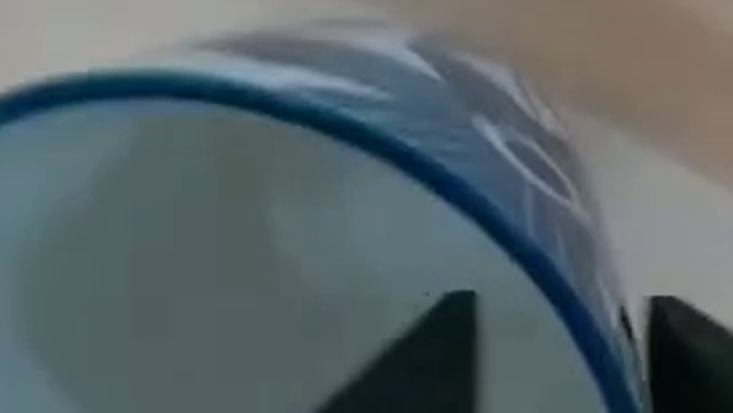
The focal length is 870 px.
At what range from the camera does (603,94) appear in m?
0.17

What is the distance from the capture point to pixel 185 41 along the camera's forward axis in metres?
0.19

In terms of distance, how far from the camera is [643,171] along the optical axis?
0.579 ft

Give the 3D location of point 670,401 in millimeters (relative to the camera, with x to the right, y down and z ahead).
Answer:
(31, 20, 85)

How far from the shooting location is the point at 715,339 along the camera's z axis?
0.276ft

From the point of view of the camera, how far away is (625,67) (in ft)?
0.56

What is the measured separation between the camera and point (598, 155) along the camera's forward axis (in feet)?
0.58

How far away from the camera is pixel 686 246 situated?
17.9 centimetres

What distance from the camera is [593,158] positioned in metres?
0.18

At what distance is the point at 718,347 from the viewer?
0.08 m
